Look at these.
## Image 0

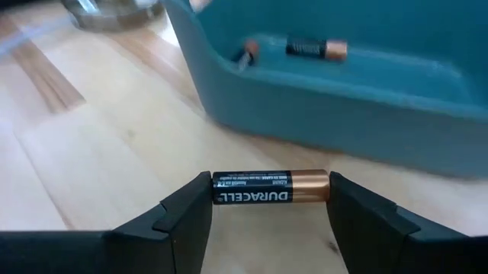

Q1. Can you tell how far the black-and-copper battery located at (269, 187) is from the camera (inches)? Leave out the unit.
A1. 3.7

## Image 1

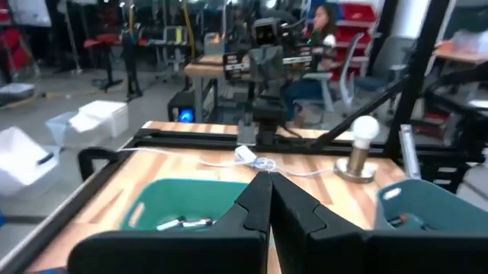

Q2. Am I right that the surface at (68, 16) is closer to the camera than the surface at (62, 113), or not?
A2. No.

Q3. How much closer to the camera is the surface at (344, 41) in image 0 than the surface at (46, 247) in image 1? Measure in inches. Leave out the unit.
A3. 6.7

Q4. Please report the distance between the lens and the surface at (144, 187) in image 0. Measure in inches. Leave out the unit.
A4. 4.6

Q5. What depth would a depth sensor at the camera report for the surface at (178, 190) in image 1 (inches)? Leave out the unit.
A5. 17.5

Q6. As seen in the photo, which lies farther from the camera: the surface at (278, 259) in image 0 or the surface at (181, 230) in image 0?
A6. surface at (278, 259) in image 0

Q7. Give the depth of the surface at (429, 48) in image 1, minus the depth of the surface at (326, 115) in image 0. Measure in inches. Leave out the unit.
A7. 16.8

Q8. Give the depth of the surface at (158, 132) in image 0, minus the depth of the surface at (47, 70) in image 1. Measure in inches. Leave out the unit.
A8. -142.1

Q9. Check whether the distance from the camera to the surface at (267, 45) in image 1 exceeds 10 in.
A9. Yes.

